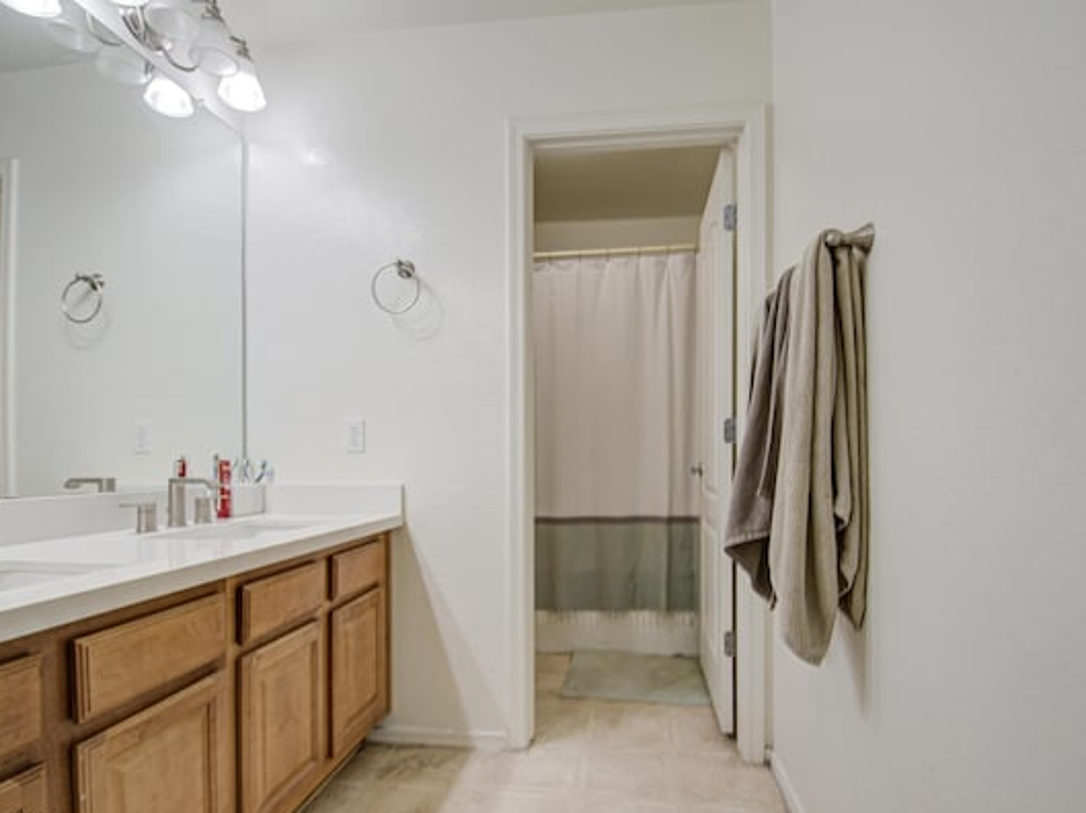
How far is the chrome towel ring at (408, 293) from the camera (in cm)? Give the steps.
Edge pixels: (397, 258), (397, 317)
Actual span ≈ 21.0 cm
Span in pixels = 317 - 258 = 59 px
Focal length ≈ 490 px
Distance from the camera = focal length × actual span / span in pixels = 490 × 21.0 / 59 = 174.4 cm
